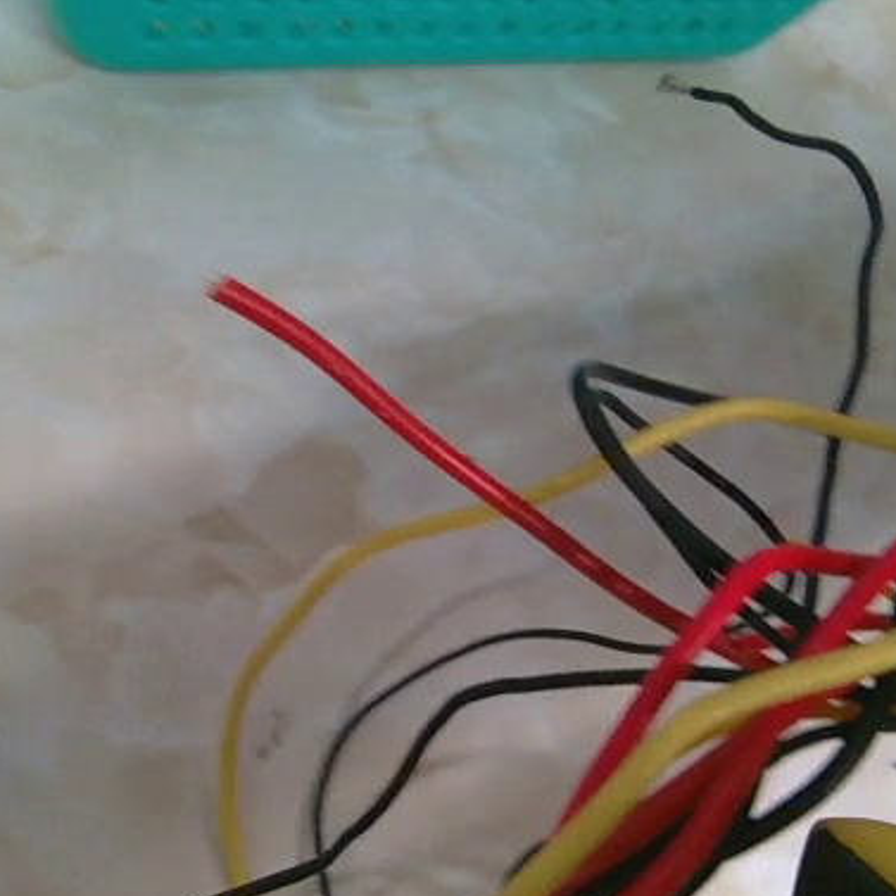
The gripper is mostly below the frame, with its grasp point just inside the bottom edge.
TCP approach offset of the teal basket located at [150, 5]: 5.6 inches.
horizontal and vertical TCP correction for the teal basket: Left: 1.7 inches, up: 3.3 inches.
